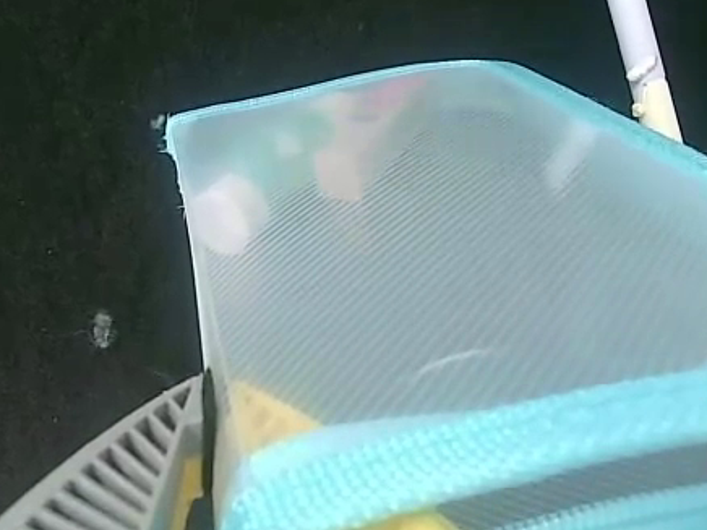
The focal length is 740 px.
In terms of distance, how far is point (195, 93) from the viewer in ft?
0.919

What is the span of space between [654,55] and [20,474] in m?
0.293

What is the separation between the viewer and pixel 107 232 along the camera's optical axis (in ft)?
0.909

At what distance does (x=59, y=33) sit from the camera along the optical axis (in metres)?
0.276

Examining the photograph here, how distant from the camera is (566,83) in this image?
295 mm

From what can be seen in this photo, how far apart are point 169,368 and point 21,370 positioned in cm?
5.6

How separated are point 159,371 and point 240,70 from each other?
0.391ft

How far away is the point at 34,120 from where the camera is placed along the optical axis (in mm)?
275

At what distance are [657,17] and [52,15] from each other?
0.228m

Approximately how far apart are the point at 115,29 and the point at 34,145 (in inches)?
2.10

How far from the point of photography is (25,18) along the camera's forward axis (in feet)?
0.902

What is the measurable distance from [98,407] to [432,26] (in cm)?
19.3

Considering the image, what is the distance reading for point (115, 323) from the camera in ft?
0.910

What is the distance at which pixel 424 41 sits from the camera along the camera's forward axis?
28.7 centimetres

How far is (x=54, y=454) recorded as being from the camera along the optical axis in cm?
27.7

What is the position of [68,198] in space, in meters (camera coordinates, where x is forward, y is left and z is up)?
(0.276, 0.109, 0.026)

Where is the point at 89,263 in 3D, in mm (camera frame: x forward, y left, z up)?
(277, 101, 1)

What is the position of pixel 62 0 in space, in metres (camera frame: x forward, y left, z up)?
(0.276, 0.110, 0.100)
